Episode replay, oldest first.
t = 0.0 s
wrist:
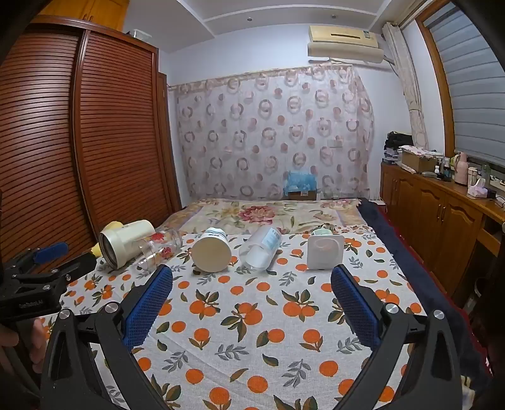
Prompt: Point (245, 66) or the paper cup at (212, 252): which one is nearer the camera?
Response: paper cup at (212, 252)

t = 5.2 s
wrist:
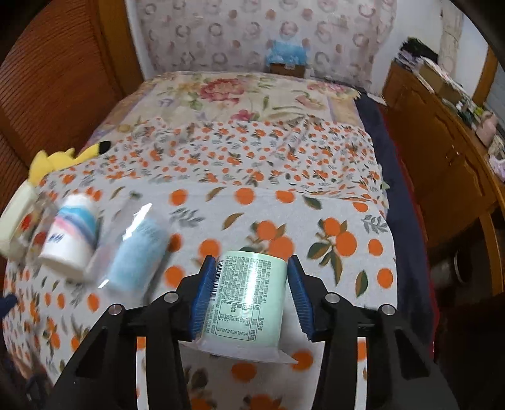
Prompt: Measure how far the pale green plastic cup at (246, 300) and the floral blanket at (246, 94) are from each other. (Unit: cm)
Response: 95

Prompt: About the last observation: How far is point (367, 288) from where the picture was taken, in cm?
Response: 15

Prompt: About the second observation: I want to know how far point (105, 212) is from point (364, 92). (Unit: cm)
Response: 205

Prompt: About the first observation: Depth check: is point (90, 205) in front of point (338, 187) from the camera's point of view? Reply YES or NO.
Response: YES

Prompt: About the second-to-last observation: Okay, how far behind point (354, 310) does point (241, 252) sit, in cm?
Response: 27

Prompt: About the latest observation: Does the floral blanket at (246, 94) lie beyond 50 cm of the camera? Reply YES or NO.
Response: YES

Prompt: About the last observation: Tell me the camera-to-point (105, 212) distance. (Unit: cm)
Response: 20

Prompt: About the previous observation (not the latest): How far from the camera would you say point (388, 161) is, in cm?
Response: 172

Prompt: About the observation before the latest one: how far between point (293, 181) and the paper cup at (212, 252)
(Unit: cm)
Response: 189

